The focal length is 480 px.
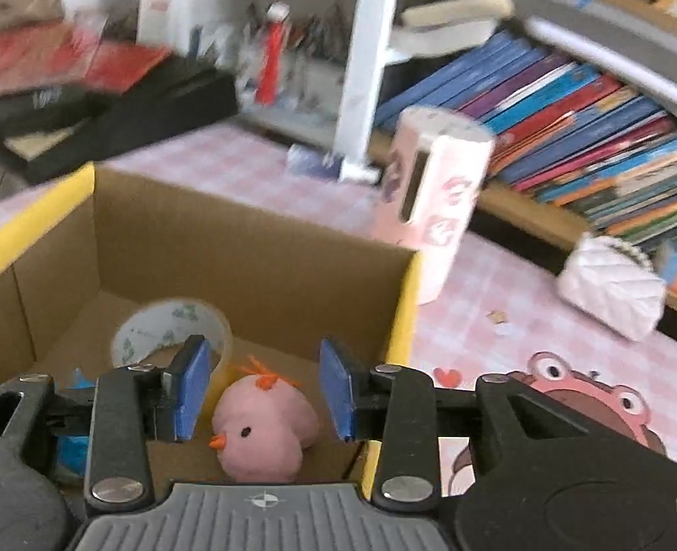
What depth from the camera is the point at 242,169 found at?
586 millimetres

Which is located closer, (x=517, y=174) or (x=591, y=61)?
(x=591, y=61)

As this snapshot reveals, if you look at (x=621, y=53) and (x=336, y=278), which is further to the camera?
(x=621, y=53)

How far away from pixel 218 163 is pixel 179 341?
0.32 meters

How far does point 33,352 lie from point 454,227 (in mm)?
336

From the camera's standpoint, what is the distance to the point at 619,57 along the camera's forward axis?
17.82 inches

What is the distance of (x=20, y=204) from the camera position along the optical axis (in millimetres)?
437

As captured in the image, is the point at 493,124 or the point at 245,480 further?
the point at 493,124

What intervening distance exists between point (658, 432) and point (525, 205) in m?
0.32

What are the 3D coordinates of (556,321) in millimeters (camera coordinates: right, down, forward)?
(226, 51, 472)

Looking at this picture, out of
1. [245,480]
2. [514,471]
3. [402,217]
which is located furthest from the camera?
[402,217]

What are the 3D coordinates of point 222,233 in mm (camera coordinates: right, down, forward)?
(-76, -27, 318)

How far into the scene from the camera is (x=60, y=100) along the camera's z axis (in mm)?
538

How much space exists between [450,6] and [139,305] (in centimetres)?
48.1

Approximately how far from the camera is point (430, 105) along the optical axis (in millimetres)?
620

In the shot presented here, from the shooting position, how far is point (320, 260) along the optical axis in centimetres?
31.2

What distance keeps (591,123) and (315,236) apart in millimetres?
423

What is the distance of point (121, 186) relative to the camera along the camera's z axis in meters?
0.31

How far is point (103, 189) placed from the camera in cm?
31.4

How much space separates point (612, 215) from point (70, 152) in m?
0.69

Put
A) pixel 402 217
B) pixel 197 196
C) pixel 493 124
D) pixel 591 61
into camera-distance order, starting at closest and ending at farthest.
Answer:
pixel 197 196
pixel 402 217
pixel 591 61
pixel 493 124

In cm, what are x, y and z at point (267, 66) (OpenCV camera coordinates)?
(-9.0, -27.7, 61.1)

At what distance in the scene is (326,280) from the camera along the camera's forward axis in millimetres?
319
